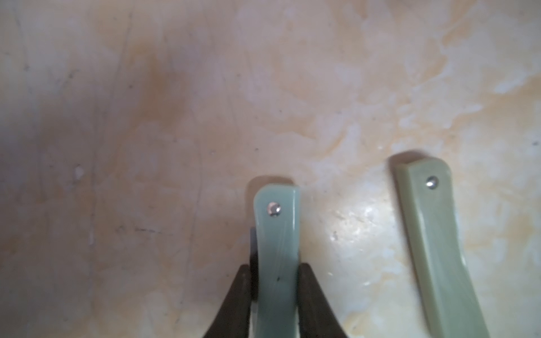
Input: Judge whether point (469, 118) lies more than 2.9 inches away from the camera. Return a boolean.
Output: true
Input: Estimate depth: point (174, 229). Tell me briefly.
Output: Somewhere near 3.9 inches.
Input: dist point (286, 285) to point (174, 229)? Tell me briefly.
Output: About 2.5 inches apart.
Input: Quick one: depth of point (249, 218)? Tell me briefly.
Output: It's 3.9 inches away.
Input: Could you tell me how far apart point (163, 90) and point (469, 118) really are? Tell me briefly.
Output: 6.0 inches
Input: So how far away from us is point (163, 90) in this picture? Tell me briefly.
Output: It's roughly 3.7 inches from the lens.
